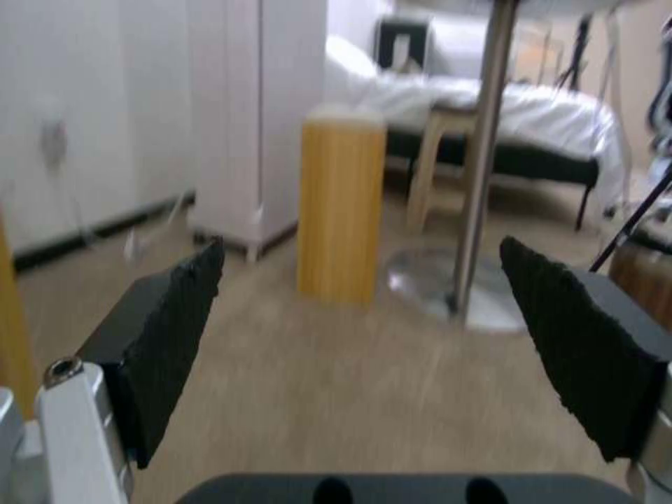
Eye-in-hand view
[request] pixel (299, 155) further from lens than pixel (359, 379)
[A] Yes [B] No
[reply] [A]
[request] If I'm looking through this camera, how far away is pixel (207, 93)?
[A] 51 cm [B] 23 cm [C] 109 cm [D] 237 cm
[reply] [C]
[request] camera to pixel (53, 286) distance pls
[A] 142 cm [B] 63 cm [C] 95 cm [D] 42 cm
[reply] [C]
